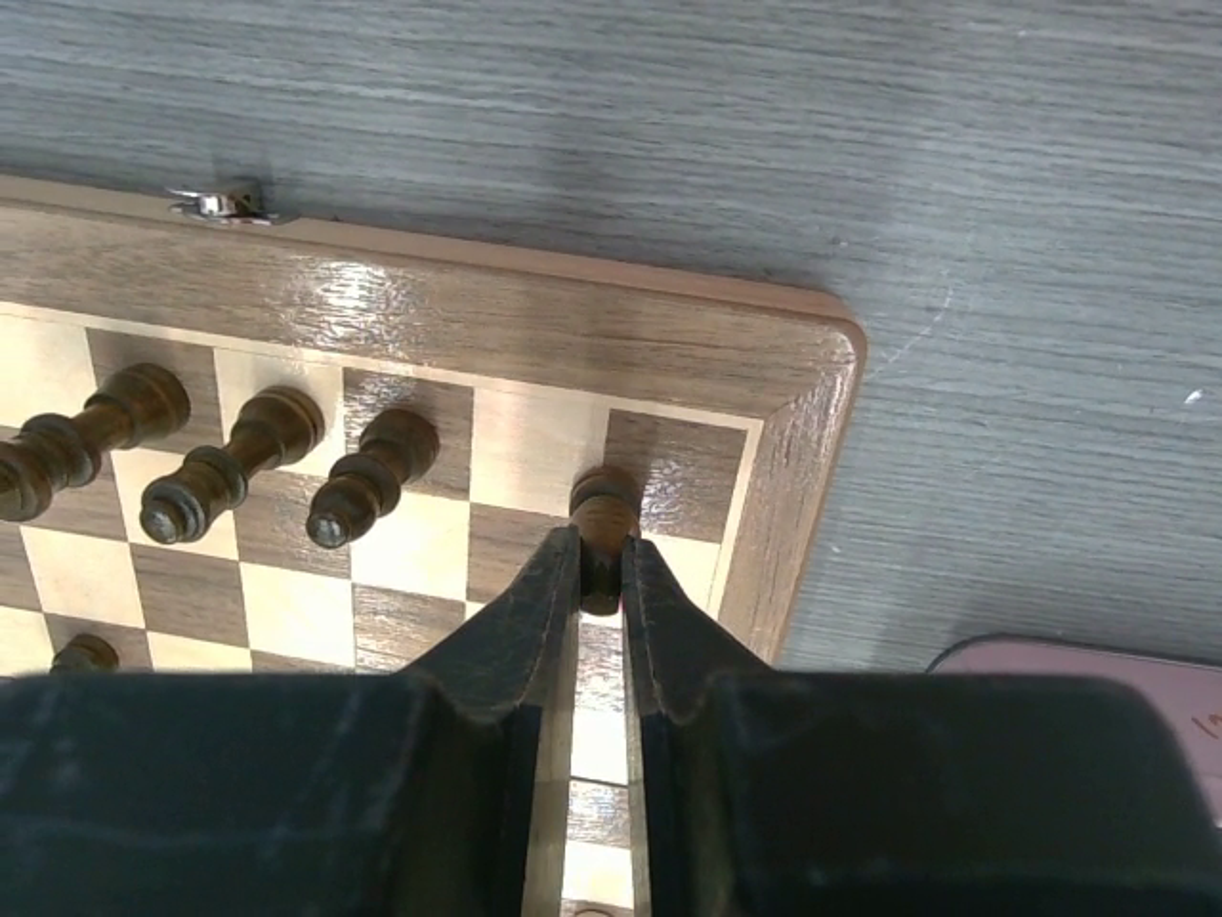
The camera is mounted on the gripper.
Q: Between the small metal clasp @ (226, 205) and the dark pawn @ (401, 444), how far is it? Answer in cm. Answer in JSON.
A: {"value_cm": 6.7}
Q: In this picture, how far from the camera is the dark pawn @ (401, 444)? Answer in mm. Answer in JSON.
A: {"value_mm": 162}
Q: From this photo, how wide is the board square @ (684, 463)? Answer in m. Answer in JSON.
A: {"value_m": 0.025}
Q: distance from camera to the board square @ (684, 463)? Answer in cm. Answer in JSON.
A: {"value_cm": 17.0}
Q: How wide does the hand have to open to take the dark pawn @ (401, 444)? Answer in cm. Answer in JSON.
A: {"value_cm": 1.4}
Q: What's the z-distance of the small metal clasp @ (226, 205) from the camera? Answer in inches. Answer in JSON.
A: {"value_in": 6.5}
